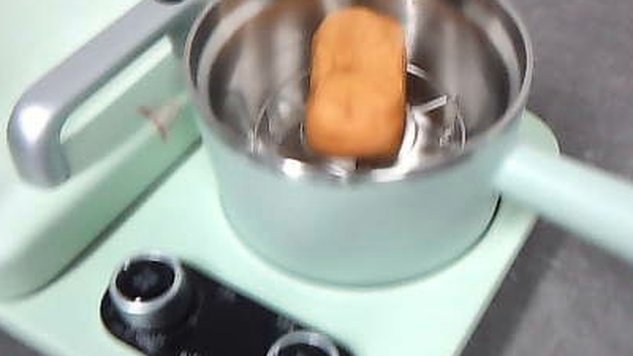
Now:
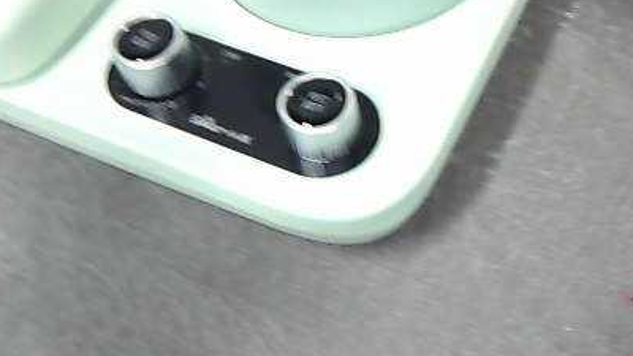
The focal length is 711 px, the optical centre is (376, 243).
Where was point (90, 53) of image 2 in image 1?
[89, 274]
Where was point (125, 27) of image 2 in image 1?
[127, 264]
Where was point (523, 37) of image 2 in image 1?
[510, 282]
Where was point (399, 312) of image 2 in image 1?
out of view
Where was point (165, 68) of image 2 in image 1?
[160, 311]
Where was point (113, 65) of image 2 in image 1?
[108, 292]
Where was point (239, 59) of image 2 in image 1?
[234, 300]
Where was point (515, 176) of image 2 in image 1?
out of view
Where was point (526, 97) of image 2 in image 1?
[507, 343]
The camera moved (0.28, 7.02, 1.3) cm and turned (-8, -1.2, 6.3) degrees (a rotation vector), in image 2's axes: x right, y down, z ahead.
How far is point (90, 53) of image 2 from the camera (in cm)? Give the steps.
Same point in image 1: (89, 274)
Lens distortion: small
With the camera's turn undone = (89, 274) rotated by (8, 1.2, -6.3) degrees = (106, 205)
Disparity in y = 205 - 53 = 152 px
Pixels from centre = 205 - 243 = -38 px
Depth = (focal length × move down - pixels from centre × move ahead) / disparity = (711 × 7.02 - (-38) × 1.3) / 152 = (4991.22 - (-49.4)) / 152 = 5040.62 / 152 = 33.2 cm
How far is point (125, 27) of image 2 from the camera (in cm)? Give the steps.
Same point in image 1: (127, 264)
Lens distortion: small
With the camera's turn undone = (127, 264) rotated by (8, 1.2, -6.3) degrees = (141, 191)
Disparity in y = 191 - 27 = 164 px
Pixels from centre = 191 - 243 = -52 px
Depth = (focal length × move down - pixels from centre × move ahead) / disparity = (711 × 7.02 - (-52) × 1.3) / 164 = (4991.22 - (-67.6)) / 164 = 5058.82 / 164 = 30.8 cm
